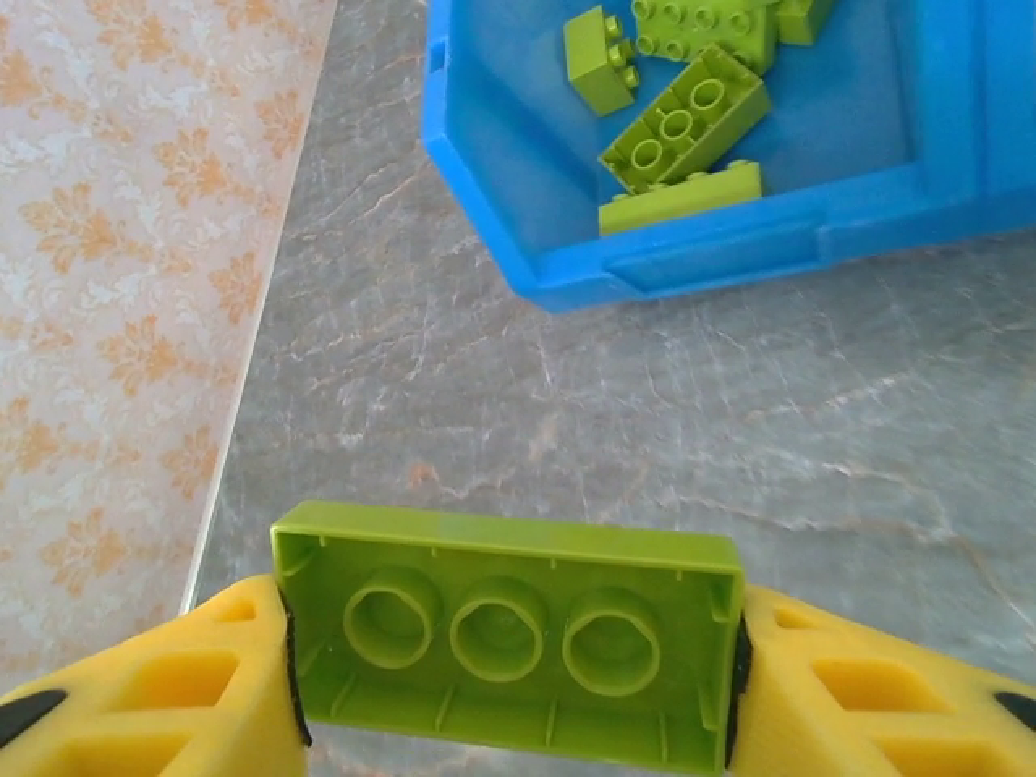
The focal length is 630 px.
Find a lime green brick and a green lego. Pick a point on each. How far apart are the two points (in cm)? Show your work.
Lime green brick: at (735, 185), depth ≈ 22.9 cm
Green lego: at (552, 638), depth ≈ 9.2 cm
Gap in the image plane ≈ 13.1 cm
Depth gap = 22.9 - 9.2 = 13.7 cm
Straight-line distance = √(gap in the image plane² + depth gap²) = √(13.1² + 13.7²) = 19.0 cm
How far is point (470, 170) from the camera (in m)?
0.214
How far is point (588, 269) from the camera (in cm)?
23.3
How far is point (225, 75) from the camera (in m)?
0.476
